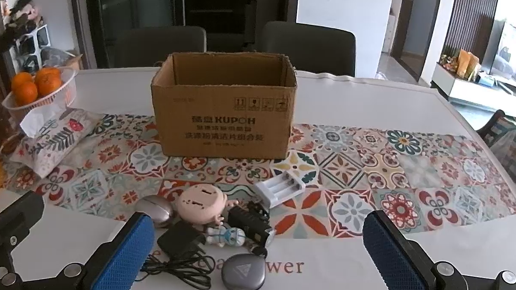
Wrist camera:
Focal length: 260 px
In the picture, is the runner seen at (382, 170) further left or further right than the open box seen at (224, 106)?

right

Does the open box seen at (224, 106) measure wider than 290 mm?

no

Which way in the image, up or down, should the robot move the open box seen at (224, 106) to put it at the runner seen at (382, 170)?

down

